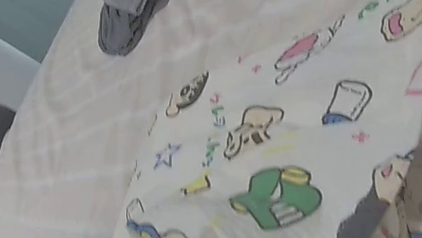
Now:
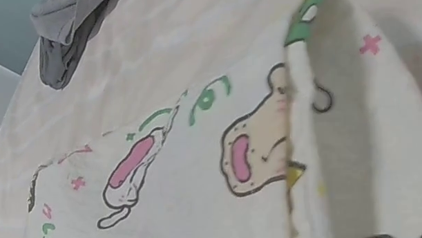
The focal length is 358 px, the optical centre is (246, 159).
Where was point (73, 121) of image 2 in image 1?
[159, 77]
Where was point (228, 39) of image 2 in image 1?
[347, 7]
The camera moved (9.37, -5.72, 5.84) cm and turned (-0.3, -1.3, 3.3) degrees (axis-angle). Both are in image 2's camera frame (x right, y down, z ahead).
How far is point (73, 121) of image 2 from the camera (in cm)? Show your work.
Match in image 1: (159, 77)
Lens distortion: too large to triangulate
Depth ≈ 40.0 cm
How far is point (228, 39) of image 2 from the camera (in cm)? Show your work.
Match in image 1: (347, 7)
Lens distortion: too large to triangulate
Depth ≈ 21.6 cm
